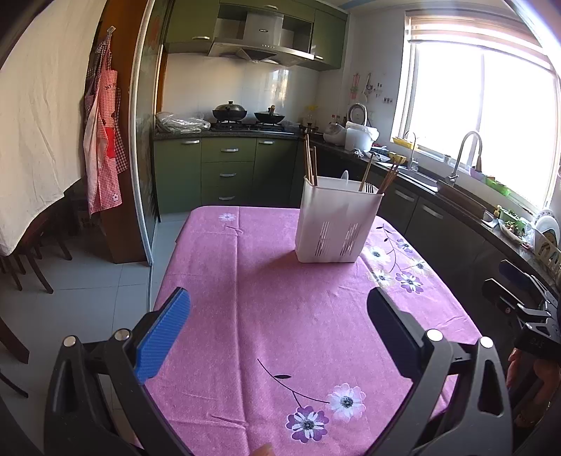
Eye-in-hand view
The image puts the pink floral tablecloth at pixel [266, 315] at a depth of twelve inches.
Of the surface at [126, 94] and the surface at [114, 299], the more distant from the viewpoint is the surface at [114, 299].
Weighing the surface at [214, 276] against the surface at [387, 123] for camera distance, the nearer is the surface at [214, 276].
The camera sees the surface at [320, 158] at a depth of sixty-four inches.
The depth of the surface at [135, 147] is thirty-six inches.
A string stretched from the pink floral tablecloth at pixel [266, 315] to the surface at [320, 158] would measure sixty inches.
The distance from the camera to the surface at [137, 200] is forty-two inches.
